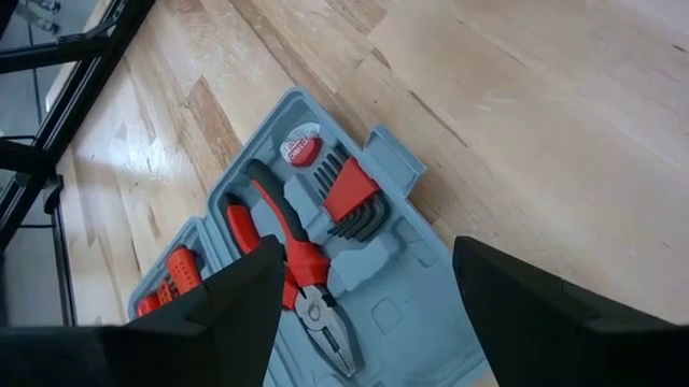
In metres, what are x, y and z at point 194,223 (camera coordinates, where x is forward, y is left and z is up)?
(0.279, 0.117, -0.023)

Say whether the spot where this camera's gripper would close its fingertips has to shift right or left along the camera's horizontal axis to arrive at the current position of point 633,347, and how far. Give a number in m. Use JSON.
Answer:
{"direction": "right", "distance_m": 0.031}

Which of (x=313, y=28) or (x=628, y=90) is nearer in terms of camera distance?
(x=628, y=90)

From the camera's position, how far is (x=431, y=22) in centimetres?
22.2

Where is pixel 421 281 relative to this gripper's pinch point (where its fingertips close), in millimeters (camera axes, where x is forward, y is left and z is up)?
(78, -32, -28)

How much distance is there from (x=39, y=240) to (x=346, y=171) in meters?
0.566

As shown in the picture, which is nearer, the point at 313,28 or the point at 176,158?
the point at 313,28

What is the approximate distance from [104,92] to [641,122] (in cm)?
59.4

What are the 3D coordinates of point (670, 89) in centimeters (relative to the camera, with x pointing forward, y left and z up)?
(15.0, -14.2, 4.5)

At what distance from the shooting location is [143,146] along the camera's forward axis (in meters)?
0.402

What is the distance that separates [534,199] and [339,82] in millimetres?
153

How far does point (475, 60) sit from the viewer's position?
201 mm

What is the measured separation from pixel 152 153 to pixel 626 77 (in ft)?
1.350

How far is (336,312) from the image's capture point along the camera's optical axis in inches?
7.95

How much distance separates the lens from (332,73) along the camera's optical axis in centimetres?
26.1

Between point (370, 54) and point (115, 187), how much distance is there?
357 mm

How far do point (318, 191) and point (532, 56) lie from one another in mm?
146

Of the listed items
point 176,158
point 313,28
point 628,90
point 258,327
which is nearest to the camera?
point 258,327

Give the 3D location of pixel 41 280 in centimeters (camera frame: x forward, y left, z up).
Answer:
(49.8, 43.0, -12.4)

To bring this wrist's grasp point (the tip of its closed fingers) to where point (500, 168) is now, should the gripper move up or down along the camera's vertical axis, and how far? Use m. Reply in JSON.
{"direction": "up", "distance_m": 0.032}

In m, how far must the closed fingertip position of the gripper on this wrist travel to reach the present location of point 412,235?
0.091

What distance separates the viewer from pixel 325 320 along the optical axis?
202mm

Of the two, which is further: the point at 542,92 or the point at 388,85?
the point at 388,85

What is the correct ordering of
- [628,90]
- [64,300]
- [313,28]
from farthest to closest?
[64,300], [313,28], [628,90]

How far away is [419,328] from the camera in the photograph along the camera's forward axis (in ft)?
0.599

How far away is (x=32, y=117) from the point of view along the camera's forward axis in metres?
0.551

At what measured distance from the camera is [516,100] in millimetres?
185
